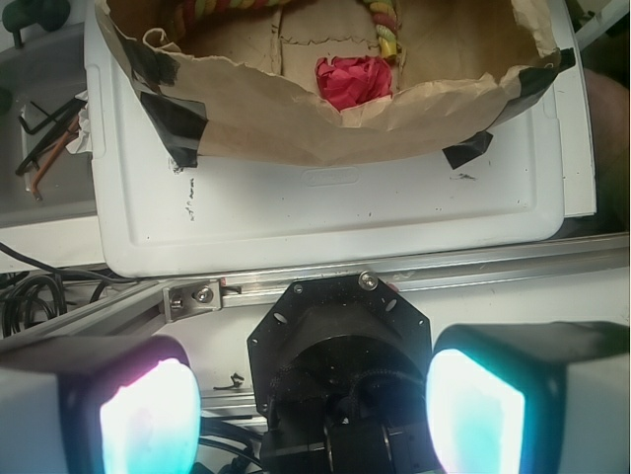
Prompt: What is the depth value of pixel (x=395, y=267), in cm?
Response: Maybe 27.4 cm.

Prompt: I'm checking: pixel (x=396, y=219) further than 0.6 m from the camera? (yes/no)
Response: No

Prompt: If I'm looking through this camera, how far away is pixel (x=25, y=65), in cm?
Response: It's 34.3 cm away.

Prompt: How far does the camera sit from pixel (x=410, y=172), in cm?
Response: About 27.2 cm from the camera.

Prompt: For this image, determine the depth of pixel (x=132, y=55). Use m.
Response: Roughly 0.144 m from the viewpoint.

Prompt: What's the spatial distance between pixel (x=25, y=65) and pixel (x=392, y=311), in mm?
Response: ~482 mm

